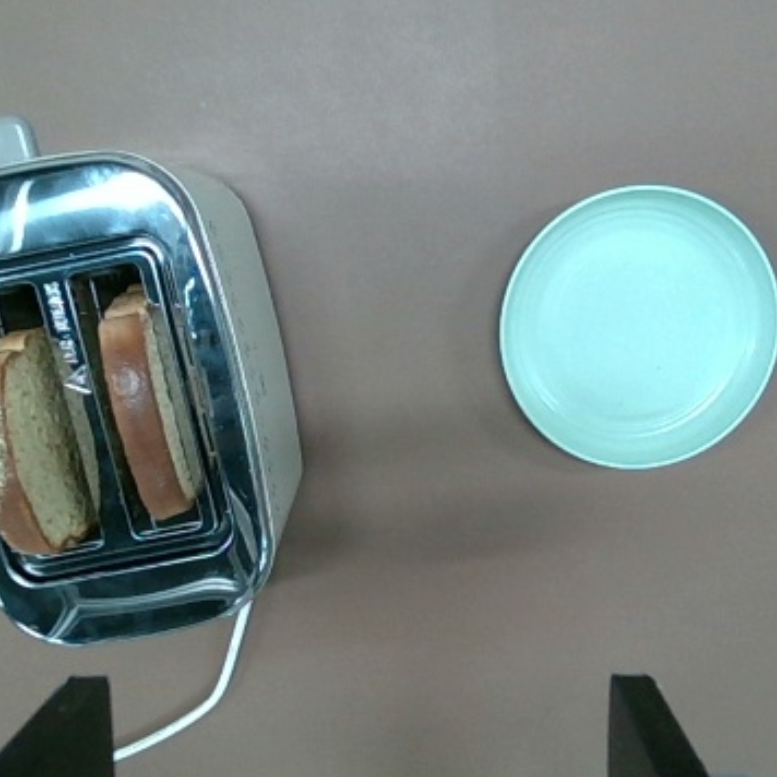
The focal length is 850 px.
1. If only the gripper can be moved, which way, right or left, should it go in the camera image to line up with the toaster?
left
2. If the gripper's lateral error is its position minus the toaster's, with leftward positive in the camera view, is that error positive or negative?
negative
